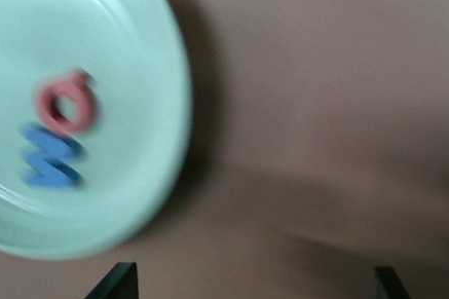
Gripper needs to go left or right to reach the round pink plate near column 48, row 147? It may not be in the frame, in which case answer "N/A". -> N/A
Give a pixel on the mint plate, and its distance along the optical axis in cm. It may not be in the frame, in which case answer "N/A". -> column 143, row 19, 20.7 centimetres
